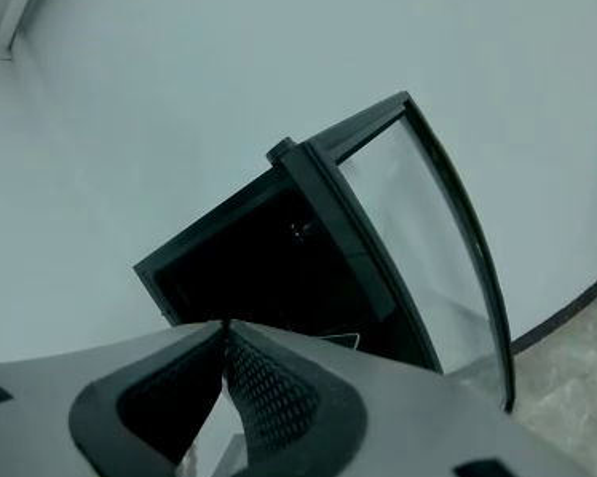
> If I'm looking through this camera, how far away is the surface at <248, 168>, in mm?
697
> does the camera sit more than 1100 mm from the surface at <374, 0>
no
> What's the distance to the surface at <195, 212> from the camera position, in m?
0.750
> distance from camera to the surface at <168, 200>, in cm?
73.8
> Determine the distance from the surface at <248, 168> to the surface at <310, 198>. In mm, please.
487
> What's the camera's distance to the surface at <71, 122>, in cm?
64.4
